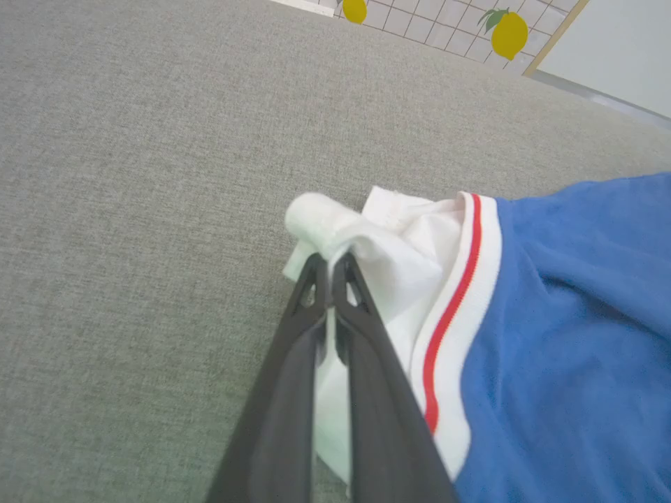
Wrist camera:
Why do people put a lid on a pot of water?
A lid traps heat, so the water boils sooner.

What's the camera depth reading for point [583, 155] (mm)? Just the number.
250

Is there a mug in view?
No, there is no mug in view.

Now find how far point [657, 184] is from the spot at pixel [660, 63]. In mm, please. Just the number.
1037

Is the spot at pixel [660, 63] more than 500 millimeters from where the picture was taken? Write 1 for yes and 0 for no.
1

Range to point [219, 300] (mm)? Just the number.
133

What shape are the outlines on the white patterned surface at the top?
The thin lines there form a grid of squares.

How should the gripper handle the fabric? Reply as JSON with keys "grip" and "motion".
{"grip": "pinch a fold firmly between the fingertips", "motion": "lift slowly so it doesn't slip or snag"}

